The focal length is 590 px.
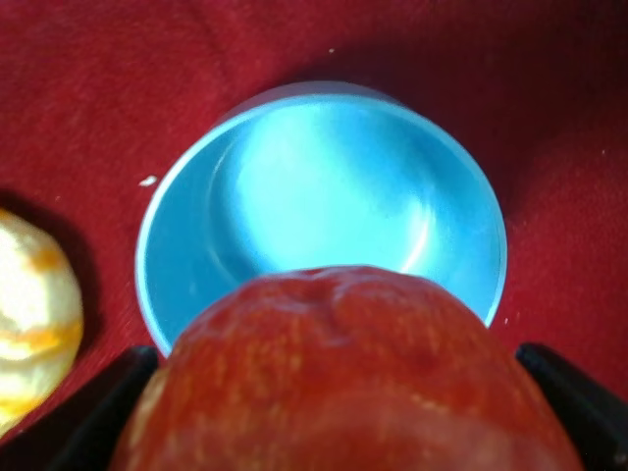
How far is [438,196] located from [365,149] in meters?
0.032

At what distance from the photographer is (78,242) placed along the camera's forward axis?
0.234m

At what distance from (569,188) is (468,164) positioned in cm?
8.6

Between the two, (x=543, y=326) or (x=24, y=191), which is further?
(x=543, y=326)

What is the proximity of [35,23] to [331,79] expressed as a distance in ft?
0.330

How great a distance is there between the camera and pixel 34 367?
0.219 m

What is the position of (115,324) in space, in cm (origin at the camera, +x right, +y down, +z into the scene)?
(-8.8, 3.1, 25.1)

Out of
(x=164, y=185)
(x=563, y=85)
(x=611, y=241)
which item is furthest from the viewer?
(x=611, y=241)

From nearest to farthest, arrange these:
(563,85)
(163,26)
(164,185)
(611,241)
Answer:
(164,185) < (163,26) < (563,85) < (611,241)

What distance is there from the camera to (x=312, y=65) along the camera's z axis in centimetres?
21.0

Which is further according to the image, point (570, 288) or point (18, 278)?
point (570, 288)

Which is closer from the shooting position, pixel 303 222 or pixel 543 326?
pixel 303 222

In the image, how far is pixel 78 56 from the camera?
0.670 ft

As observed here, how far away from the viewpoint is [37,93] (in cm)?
20.9

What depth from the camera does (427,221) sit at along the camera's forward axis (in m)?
0.233

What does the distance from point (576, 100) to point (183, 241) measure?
0.153m

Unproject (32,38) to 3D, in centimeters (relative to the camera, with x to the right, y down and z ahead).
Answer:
(-9.9, -7.1, 20.1)

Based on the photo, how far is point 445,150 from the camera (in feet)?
0.600

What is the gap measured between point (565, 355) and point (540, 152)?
99 millimetres

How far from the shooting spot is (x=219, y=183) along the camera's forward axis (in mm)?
219

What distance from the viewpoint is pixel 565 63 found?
0.218 m

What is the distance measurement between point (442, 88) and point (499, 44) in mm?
25

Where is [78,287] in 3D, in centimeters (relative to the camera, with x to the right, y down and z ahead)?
(-9.9, 1.5, 24.1)
